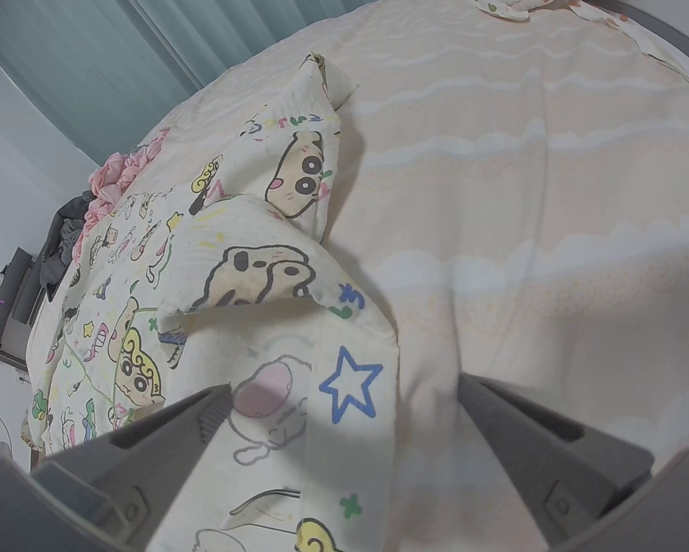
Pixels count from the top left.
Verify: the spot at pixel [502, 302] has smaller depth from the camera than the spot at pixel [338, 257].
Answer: yep
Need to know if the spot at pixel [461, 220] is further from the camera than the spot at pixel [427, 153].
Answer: nope
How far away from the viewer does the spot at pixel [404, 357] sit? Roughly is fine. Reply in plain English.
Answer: 8 cm.
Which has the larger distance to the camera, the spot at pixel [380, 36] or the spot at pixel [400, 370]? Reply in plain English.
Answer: That's the spot at pixel [380, 36].
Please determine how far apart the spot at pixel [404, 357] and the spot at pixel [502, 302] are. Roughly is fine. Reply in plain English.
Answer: About 4 cm.
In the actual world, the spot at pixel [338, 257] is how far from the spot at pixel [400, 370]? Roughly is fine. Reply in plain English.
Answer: About 6 cm.
